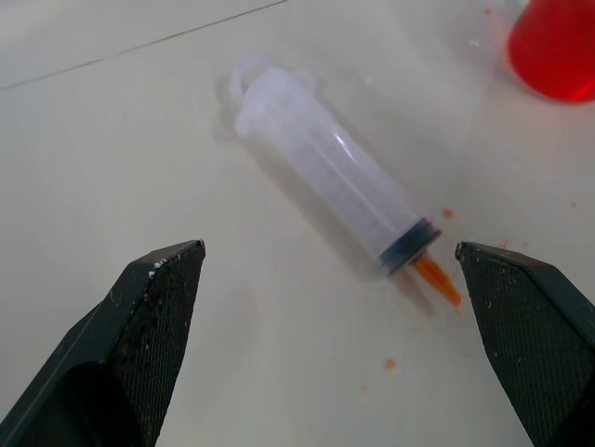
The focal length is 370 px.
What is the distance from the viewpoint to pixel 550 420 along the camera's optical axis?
0.211 feet

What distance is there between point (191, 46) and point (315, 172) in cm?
14.2

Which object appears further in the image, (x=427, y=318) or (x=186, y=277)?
(x=427, y=318)

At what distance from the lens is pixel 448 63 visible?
25.9 cm

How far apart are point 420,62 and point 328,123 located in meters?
0.103

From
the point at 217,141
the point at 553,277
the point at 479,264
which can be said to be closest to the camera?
the point at 553,277

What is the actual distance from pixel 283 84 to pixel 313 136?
3.8 centimetres

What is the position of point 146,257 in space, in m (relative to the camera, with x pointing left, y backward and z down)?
(0.033, -0.080, 0.007)

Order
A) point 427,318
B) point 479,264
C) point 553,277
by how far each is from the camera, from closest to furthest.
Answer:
point 553,277 < point 479,264 < point 427,318

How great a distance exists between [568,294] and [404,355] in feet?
0.417

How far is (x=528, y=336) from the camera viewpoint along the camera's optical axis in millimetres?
71

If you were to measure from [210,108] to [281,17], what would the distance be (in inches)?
3.74

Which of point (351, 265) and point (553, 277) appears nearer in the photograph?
point (553, 277)

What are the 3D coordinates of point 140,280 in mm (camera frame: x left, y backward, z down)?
(29, -69, 10)

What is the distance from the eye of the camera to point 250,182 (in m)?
0.220

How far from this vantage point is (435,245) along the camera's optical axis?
208mm

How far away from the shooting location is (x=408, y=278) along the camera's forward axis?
0.661ft

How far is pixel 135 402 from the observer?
0.200 ft

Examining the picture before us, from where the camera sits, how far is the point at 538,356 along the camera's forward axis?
6.8cm

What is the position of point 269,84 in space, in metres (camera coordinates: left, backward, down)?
(0.017, -0.215, -0.084)

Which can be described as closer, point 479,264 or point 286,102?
point 479,264

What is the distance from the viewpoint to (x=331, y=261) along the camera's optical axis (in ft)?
0.670

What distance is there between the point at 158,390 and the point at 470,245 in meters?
0.081
